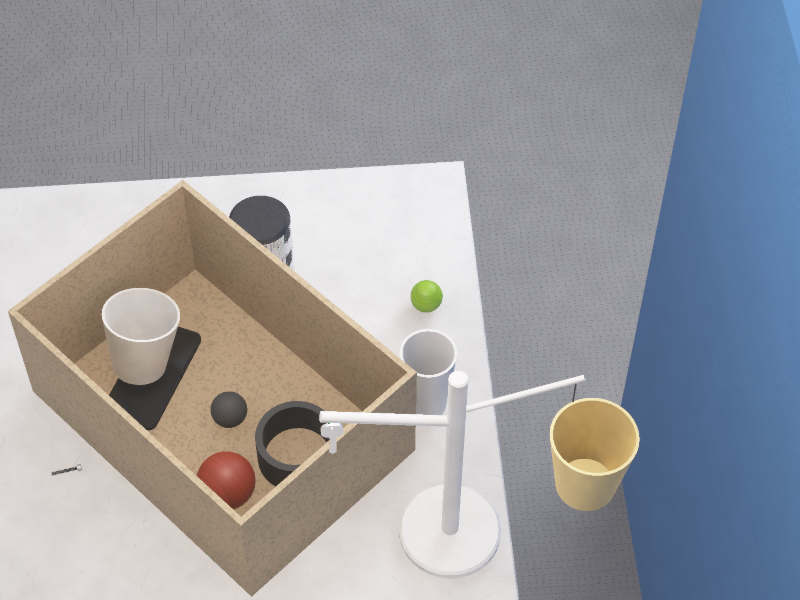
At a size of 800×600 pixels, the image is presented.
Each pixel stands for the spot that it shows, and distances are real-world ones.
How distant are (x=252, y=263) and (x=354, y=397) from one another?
7.77 inches

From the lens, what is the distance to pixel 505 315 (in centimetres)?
311.7

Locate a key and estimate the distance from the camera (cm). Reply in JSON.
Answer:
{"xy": [332, 433], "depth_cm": 180.7}

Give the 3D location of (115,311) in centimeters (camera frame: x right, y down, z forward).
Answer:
(-33.3, 1.3, 209.6)

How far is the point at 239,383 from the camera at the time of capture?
2.131 m

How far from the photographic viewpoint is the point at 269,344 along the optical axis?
216.3cm

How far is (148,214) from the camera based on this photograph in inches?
81.50

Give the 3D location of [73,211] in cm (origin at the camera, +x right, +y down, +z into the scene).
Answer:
(-41.5, -11.3, 228.0)

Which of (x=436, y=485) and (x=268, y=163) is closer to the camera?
(x=436, y=485)

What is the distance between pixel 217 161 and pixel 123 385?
124.2 cm

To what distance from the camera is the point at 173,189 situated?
6.841 ft

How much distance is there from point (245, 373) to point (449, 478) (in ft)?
1.154

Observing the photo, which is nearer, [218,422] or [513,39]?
[218,422]

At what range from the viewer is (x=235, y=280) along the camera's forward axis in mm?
2149

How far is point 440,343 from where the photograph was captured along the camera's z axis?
2055mm

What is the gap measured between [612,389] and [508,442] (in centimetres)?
20.7

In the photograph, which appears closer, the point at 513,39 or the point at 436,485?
the point at 436,485

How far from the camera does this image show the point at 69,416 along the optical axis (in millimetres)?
2074
